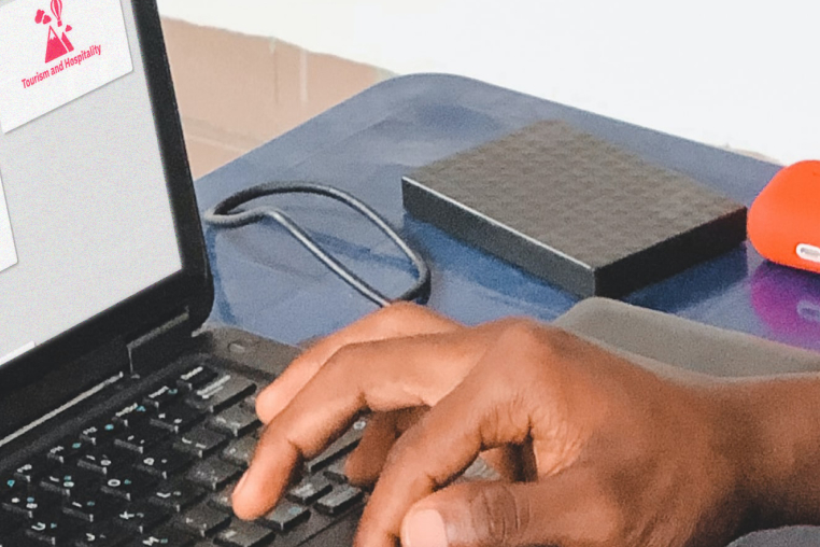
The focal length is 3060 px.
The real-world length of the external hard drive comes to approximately 12.7 centimetres.
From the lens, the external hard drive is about 112.6 centimetres away.
